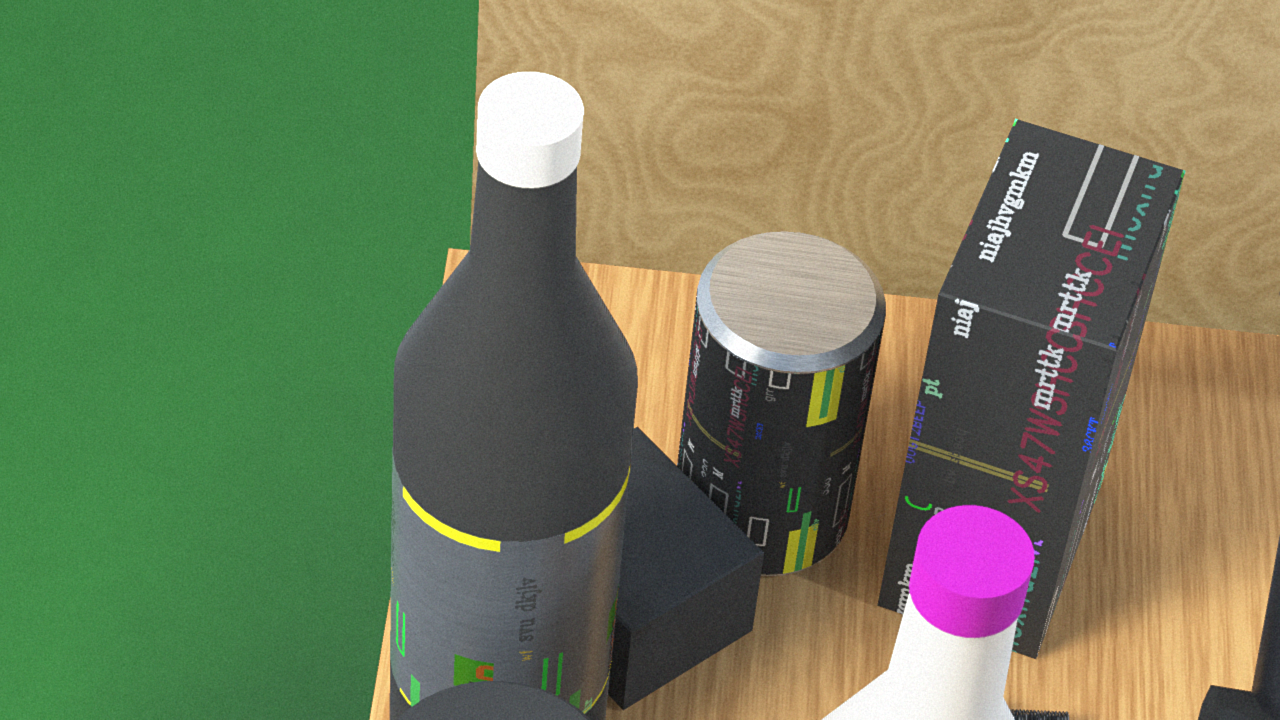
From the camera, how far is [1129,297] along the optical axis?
1081 mm

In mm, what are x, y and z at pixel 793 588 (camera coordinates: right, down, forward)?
(56, 84, 1207)

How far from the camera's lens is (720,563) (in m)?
1.152

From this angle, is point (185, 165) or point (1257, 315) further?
point (185, 165)

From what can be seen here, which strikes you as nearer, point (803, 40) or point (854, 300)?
point (854, 300)

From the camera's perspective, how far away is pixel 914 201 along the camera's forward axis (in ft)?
5.122

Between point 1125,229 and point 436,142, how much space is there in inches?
49.94

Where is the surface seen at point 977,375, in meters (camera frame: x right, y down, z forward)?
(0.113, 0.005, 1.098)

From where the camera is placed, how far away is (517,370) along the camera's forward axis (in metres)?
0.982

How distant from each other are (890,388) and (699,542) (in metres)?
0.150

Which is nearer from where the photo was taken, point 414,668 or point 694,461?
point 414,668

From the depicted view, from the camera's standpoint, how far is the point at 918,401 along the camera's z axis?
3.666ft

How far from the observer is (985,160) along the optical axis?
153.7 centimetres

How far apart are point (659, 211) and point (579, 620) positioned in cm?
53.7

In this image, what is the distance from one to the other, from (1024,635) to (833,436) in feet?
0.348

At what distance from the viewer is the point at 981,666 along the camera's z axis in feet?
2.797

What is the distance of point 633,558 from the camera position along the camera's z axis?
115.1 centimetres

